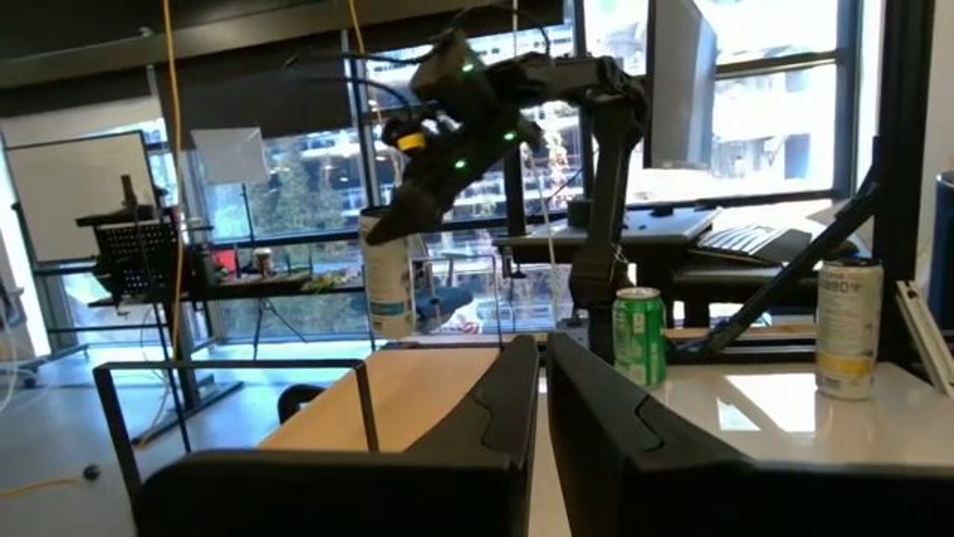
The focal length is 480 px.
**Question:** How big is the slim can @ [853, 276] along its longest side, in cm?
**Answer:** 16 cm

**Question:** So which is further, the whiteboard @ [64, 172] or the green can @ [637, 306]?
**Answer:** the whiteboard

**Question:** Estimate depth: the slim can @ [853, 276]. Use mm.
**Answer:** 517 mm

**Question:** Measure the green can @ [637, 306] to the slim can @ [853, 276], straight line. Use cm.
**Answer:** 23 cm

